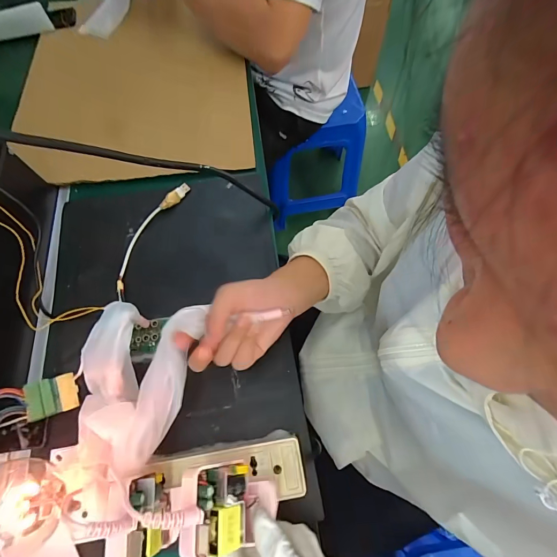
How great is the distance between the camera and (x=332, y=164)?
1519 mm

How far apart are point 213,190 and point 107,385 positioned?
0.996 feet

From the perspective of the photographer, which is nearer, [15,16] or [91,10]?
[15,16]

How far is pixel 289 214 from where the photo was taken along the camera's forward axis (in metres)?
1.283

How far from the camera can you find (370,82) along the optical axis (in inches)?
73.95

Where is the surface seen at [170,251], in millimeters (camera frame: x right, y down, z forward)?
(-159, -40, 479)

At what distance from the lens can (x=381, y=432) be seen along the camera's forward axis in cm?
44.0

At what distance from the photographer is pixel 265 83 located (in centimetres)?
83.0

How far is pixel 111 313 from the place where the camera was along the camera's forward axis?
34.1cm

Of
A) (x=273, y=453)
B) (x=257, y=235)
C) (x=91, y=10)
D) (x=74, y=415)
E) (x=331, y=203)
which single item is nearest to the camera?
(x=273, y=453)

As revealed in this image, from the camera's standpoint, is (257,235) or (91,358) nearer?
(91,358)

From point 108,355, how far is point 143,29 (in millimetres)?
648

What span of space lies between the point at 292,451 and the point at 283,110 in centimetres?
78.6

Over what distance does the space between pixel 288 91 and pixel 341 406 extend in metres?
0.754

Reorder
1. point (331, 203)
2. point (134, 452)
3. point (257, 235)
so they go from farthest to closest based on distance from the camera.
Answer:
point (331, 203), point (257, 235), point (134, 452)

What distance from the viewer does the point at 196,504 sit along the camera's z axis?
0.240 m

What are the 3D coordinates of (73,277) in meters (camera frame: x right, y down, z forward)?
(-0.275, -0.002, 0.437)

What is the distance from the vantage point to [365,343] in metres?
0.492

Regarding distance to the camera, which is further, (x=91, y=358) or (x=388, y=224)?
(x=388, y=224)

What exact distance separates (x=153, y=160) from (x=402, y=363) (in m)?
0.322

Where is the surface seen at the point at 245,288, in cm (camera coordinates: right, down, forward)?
(-3.5, 1.0, 33.8)

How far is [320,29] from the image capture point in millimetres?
748

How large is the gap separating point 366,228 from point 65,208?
437mm
